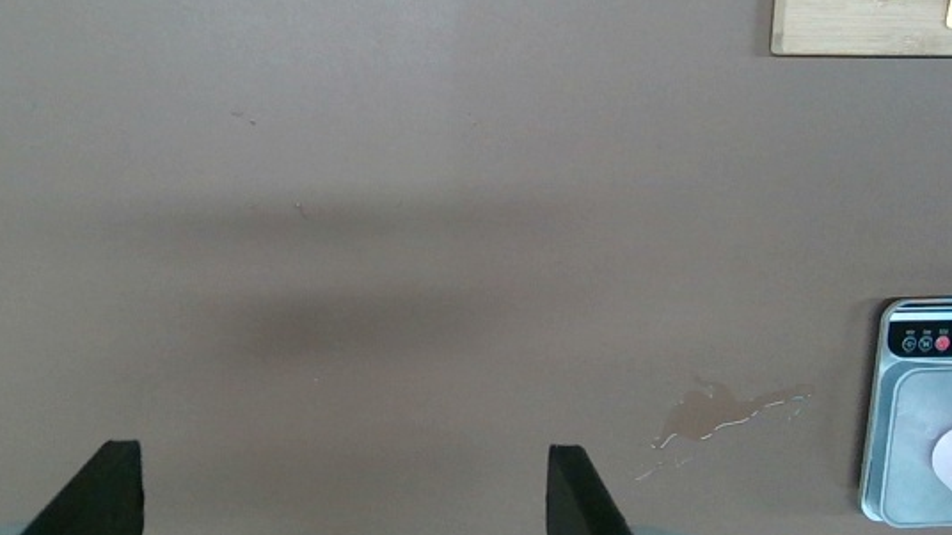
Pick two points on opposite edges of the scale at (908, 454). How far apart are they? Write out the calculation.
Real span ≈ 20.0 cm
Opposite edges: (906, 299), (906, 527)
Span in the image = 527 − 299 = 228 px
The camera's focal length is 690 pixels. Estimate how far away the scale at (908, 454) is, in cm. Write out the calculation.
Depth = focal length × real span ÷ span in the image = 690 × 20.0 ÷ 228 = 60.5 cm
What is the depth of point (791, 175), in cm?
55.5
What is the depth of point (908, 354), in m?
0.57
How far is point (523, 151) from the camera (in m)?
0.54
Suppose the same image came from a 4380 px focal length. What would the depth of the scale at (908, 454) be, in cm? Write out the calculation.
Depth = focal length × real span ÷ span in the image = 4380 × 20.0 ÷ 228 = 384.2 cm
